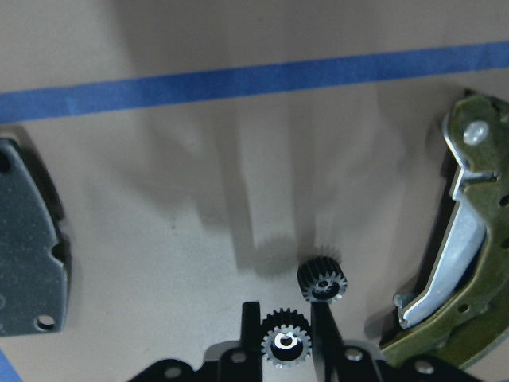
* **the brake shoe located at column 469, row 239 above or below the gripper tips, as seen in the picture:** Above.
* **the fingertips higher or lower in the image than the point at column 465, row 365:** Higher.
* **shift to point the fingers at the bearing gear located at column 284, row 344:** Left by 0.001m; down by 0.007m.
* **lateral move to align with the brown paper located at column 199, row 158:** Left by 0.034m.
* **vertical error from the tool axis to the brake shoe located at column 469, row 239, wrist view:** Up by 0.036m.
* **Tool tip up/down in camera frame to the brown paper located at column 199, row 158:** Up.
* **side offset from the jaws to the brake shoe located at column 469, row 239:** Right by 0.083m.
